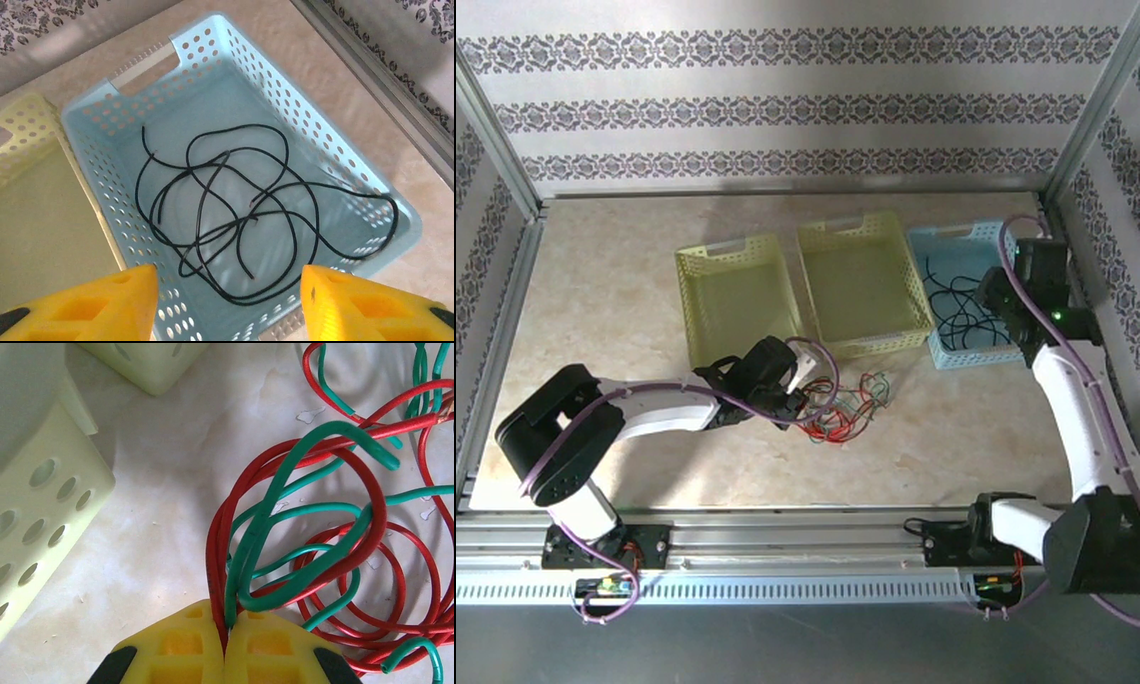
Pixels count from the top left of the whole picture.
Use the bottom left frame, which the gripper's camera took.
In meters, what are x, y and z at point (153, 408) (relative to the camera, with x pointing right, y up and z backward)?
(-0.032, 0.050, -0.130)

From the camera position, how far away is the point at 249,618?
7.9 cm

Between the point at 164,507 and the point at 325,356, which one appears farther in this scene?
the point at 325,356

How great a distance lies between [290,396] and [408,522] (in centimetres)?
8.6

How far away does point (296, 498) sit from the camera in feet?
0.431

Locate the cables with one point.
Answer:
(319, 556)

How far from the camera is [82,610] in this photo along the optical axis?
0.365 ft

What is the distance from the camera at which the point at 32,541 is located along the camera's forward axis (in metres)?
0.080

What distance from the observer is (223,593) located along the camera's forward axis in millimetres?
78

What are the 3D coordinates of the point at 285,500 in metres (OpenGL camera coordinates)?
(0.030, 0.007, -0.131)

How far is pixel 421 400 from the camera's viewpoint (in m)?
0.145

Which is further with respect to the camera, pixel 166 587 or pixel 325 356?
pixel 325 356

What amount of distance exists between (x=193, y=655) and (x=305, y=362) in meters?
0.141

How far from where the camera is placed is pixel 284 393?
0.461 ft

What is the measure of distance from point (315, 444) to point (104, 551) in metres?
0.092

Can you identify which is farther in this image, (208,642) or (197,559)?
(197,559)

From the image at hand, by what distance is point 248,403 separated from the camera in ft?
0.449

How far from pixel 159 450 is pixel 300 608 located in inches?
3.69
